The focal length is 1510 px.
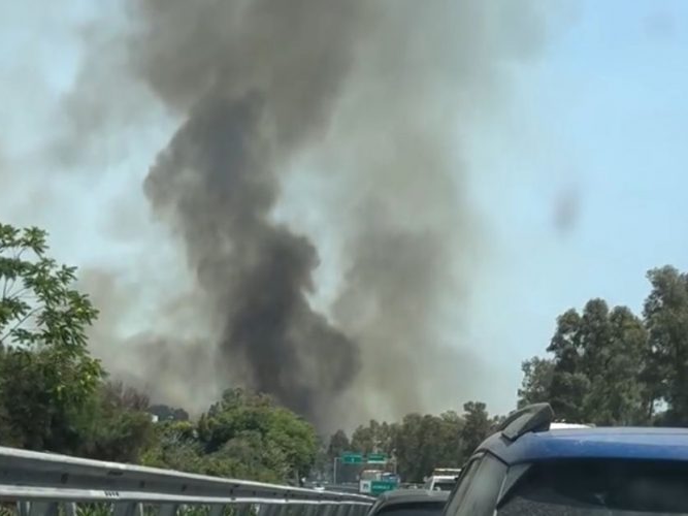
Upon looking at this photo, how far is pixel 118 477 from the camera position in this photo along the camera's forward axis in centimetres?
1126

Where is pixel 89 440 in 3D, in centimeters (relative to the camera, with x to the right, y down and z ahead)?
(-807, 577, 4772)

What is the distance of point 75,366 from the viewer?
38.9 m

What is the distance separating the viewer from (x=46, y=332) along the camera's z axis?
1565 inches

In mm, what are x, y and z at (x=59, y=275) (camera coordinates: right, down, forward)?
(-7565, 452, 40029)

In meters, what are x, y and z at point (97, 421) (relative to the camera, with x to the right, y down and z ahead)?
(-8.00, 5.30, 48.87)

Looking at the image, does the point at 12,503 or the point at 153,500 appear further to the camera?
the point at 153,500

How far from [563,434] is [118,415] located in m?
48.8

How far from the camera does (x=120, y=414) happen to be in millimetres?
52622

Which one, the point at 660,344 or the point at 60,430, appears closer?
the point at 60,430

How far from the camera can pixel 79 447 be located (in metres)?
47.1

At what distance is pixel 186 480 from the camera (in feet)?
45.4

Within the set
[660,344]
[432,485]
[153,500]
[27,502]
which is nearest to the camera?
[27,502]

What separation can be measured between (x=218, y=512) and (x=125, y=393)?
149 ft

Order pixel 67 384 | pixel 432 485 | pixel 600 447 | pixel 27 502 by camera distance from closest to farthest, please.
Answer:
pixel 600 447
pixel 27 502
pixel 432 485
pixel 67 384

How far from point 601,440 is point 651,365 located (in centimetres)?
7486

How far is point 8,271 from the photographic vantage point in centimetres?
4009

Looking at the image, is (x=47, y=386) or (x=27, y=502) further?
(x=47, y=386)

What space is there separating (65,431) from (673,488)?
42416 millimetres

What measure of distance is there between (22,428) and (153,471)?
2836cm

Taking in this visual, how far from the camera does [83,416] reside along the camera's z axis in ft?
149

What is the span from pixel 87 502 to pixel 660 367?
6779 centimetres

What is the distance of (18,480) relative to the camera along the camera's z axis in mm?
8906
